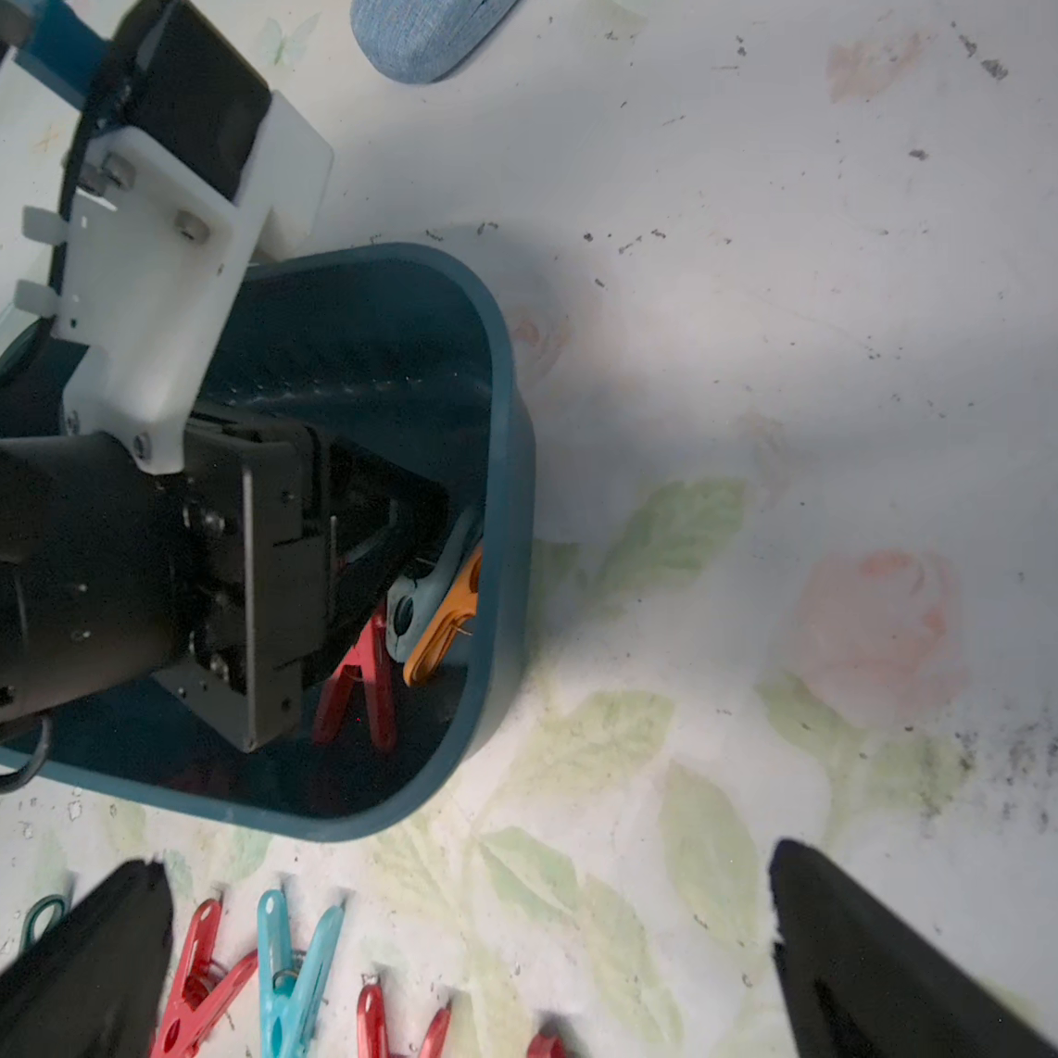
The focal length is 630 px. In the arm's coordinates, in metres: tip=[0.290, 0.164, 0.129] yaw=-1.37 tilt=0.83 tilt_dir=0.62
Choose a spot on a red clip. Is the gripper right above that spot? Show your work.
Red clip: pixel (372, 1013)
Where the gripper would land: (605, 794)
Error right in the image ≈ -0.080 m
Error up in the image ≈ -0.068 m
Image right, in the arm's axes = (cos(yaw), sin(yaw)) = (cos(-1.37), sin(-1.37)) = (0.199, -0.980)
Image up, in the arm's axes = (-sin(yaw), cos(yaw)) = (0.980, 0.199)
Move = error right × image right + error up × image up = -0.080 × (0.199, -0.980) + (-0.068) × (0.980, 0.199) = (-0.083, 0.065) m
Target = tip + move = (0.290, 0.164) + (-0.083, 0.065) = (0.207, 0.229) m
Distance to move = √((-0.083)² + 0.065²) = 0.105 m
Lined up (within 0.02 m)? 0.105 ≥ 0.02, so no
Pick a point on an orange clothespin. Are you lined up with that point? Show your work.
Orange clothespin: pixel (421, 670)
Where the gripper would land: (605, 794)
Error right in the image ≈ -0.062 m
Error up in the image ≈ 0.036 m
Image right, in the arm's axes = (cos(yaw), sin(yaw)) = (cos(-1.37), sin(-1.37)) = (0.199, -0.980)
Image up, in the arm's axes = (-sin(yaw), cos(yaw)) = (0.980, 0.199)
Move = error right × image right + error up × image up = -0.062 × (0.199, -0.980) + 0.036 × (0.980, 0.199) = (0.023, 0.068) m
Target = tip + move = (0.290, 0.164) + (0.023, 0.068) = (0.313, 0.232) m
Distance to move = √(0.023² + 0.068²) = 0.072 m
Lined up (within 0.02 m)? 0.072 ≥ 0.02, so no
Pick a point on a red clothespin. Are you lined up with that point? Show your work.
Red clothespin: pixel (199, 998)
Where the gripper would land: (605, 794)
Error right in the image ≈ -0.154 m
Error up in the image ≈ -0.075 m
Image right, in the arm's axes = (cos(yaw), sin(yaw)) = (cos(-1.37), sin(-1.37)) = (0.199, -0.980)
Image up, in the arm's axes = (-sin(yaw), cos(yaw)) = (0.980, 0.199)
Move = error right × image right + error up × image up = -0.154 × (0.199, -0.980) + (-0.075) × (0.980, 0.199) = (-0.104, 0.136) m
Target = tip + move = (0.290, 0.164) + (-0.104, 0.136) = (0.186, 0.300) m
Distance to move = √((-0.104)² + 0.136²) = 0.171 m
Lined up (within 0.02 m)? 0.171 ≥ 0.02, so no
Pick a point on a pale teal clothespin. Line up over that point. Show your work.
Pale teal clothespin: pixel (292, 986)
Where the gripper would land: (605, 794)
Error right in the image ≈ -0.113 m
Error up in the image ≈ -0.065 m
Image right, in the arm's axes = (cos(yaw), sin(yaw)) = (cos(-1.37), sin(-1.37)) = (0.199, -0.980)
Image up, in the arm's axes = (-sin(yaw), cos(yaw)) = (0.980, 0.199)
Move = error right × image right + error up × image up = -0.113 × (0.199, -0.980) + (-0.065) × (0.980, 0.199) = (-0.086, 0.098) m
Target = tip + move = (0.290, 0.164) + (-0.086, 0.098) = (0.204, 0.262) m
Distance to move = √((-0.086)² + 0.098²) = 0.130 m
Already lined up (within 0.02 m)? 0.130 ≥ 0.02, so no
